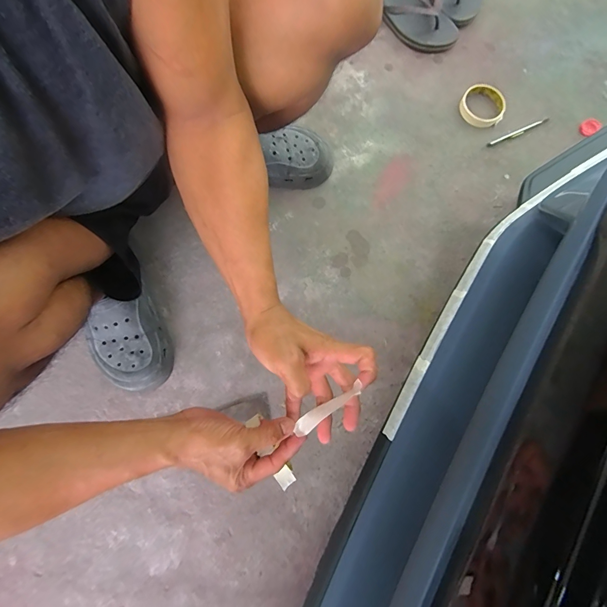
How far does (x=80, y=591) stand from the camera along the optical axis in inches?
20.96

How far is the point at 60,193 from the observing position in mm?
278

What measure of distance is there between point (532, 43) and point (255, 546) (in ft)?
3.572

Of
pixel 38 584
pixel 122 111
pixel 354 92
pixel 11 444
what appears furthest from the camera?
pixel 354 92

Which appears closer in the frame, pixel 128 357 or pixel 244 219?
pixel 244 219

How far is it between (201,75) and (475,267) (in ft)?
1.191

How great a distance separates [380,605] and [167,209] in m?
0.671

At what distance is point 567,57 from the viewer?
2.431ft

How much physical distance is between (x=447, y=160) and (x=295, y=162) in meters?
0.307

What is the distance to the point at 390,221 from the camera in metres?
0.668

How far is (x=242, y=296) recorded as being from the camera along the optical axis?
36.9 centimetres

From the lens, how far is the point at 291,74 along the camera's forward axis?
1.119 feet

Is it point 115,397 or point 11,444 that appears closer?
point 11,444

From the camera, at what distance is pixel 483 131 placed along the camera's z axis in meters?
0.702

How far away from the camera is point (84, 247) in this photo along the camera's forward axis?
37.0 centimetres

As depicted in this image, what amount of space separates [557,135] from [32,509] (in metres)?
0.974

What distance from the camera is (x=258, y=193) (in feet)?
1.143

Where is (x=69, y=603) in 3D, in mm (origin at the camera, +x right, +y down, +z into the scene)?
(-352, 451, 531)

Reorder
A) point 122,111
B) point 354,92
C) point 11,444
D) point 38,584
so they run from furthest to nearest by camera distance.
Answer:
1. point 354,92
2. point 38,584
3. point 11,444
4. point 122,111

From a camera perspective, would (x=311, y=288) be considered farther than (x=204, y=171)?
Yes

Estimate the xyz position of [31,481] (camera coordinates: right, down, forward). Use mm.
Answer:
(-224, 147, 290)

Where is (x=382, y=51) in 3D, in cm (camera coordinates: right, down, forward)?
(16.5, -52.8, 73.8)

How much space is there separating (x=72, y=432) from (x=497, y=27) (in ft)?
3.332
